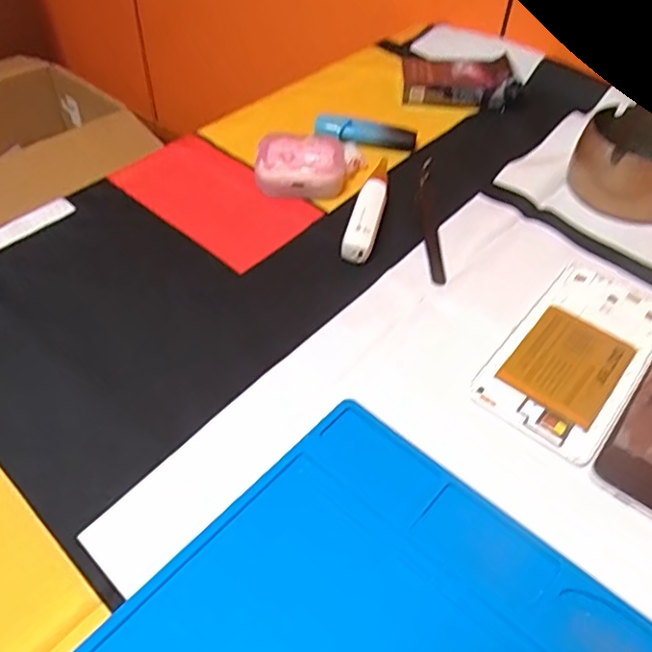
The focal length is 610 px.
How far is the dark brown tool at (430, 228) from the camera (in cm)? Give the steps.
Edges: (422, 163), (437, 285)
Actual size parallel to the image plane ≈ 8.7 cm
Size in pixels = sqrt((437 - 422)^2 + (285 - 163)^2) = 123 px
Depth = focal length * actual size / size in pixels = 610 * 8.7 / 123 = 43.1 cm
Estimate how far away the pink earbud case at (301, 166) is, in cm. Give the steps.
Edges: (254, 166), (347, 166)
Actual size parallel to the image plane ≈ 7.0 cm
Size in pixels = 347 - 254 = 93 px
Depth = focal length * actual size / size in pixels = 610 * 7.0 / 93 = 45.9 cm
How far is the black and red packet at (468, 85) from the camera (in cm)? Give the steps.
Edges: (402, 84), (521, 83)
Actual size parallel to the image plane ≈ 10.9 cm
Size in pixels = sqrt((521 - 402)^2 + (84 - 83)^2) = 119 px
Depth = focal length * actual size / size in pixels = 610 * 10.9 / 119 = 55.9 cm
